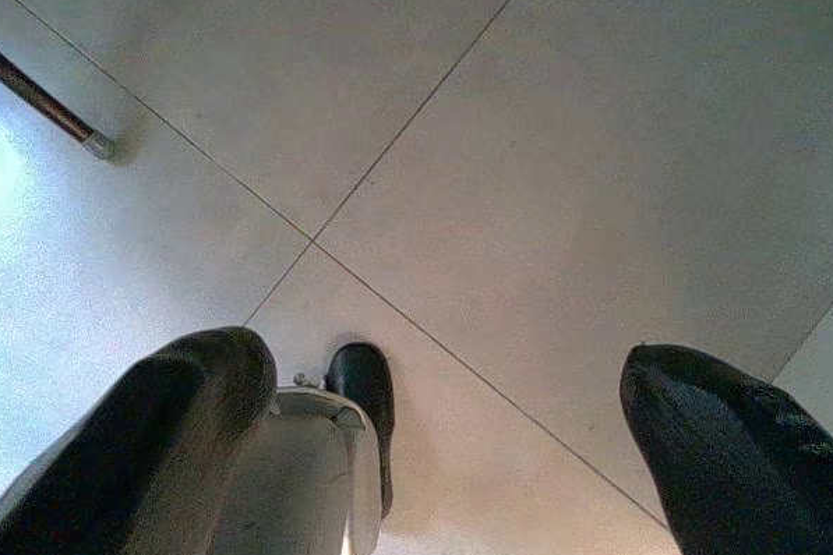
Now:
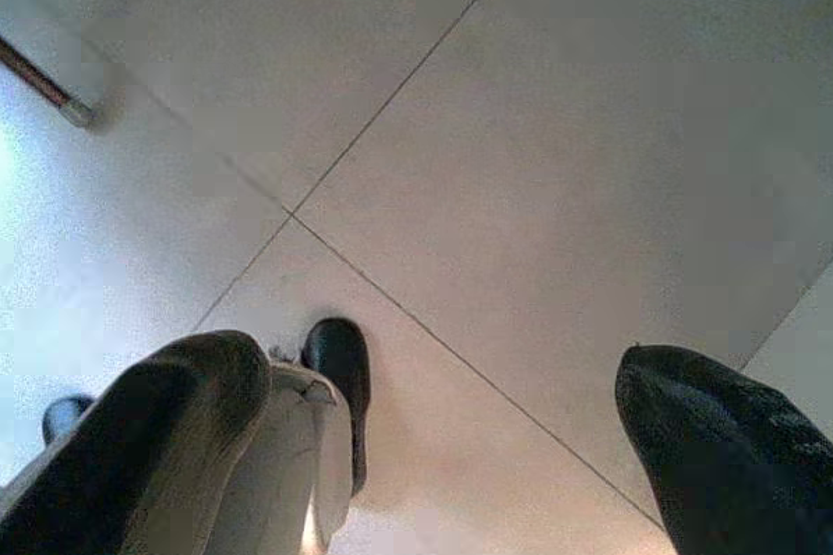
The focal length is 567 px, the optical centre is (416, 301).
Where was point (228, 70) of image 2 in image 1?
[246, 99]
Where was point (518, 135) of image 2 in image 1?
[536, 156]
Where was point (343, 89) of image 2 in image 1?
[361, 115]
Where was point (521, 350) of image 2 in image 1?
[544, 371]
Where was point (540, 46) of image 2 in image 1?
[556, 67]
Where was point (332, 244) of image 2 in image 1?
[353, 269]
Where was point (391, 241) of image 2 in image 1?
[412, 265]
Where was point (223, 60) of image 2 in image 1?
[242, 89]
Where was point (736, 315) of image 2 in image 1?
[760, 331]
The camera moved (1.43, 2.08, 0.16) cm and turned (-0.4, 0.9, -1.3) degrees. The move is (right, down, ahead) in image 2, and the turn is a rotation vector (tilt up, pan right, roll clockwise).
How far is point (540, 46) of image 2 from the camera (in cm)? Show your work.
In image 1: (556, 67)
Lens distortion: small
Corrected for the turn = (556, 67) rotated by (0.4, -0.9, 1.3) degrees = (552, 66)
Disparity in y = 66 − 46 = 20 px
Pixels from centre = 66 − 301 = -235 px
Depth = (focal length × move down − pixels from centre × move ahead) ÷ disparity = (567 × 2.08 − (-235) × 0.16) ÷ 20 = (1179.36 − (-37.6)) ÷ 20 = 1216.96 ÷ 20 = 60.8 cm
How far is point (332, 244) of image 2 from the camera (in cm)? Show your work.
In image 1: (353, 269)
Lens distortion: small
Corrected for the turn = (353, 269) rotated by (0.4, -0.9, 1.3) degrees = (345, 263)
Disparity in y = 263 − 244 = 19 px
Pixels from centre = 263 − 301 = -38 px
Depth = (focal length × move down − pixels from centre × move ahead) ÷ disparity = (567 × 2.08 − (-38) × 0.16) ÷ 19 = (1179.36 − (-6.08)) ÷ 19 = 1185.44 ÷ 19 = 62.4 cm
